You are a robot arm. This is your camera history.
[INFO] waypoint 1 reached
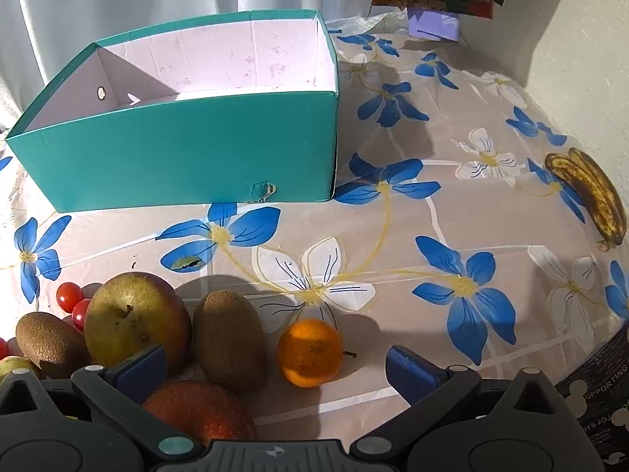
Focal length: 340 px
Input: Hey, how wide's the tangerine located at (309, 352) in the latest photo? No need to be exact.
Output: approximately 0.04 m
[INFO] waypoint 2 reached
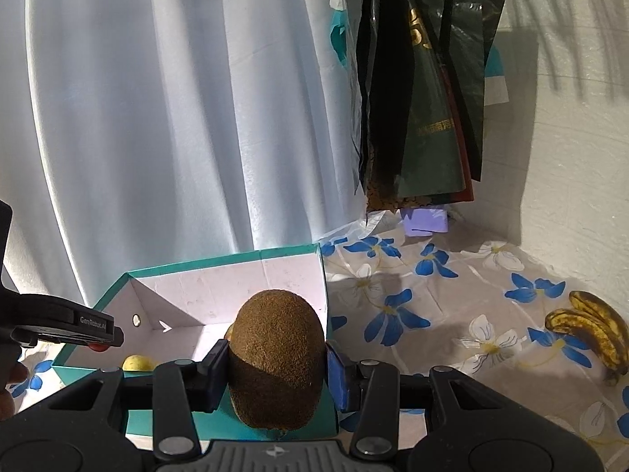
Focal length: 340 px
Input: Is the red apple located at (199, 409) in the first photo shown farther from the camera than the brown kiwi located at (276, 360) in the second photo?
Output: yes
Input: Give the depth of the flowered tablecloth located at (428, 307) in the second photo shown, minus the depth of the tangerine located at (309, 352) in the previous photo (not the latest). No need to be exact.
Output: 0.24 m
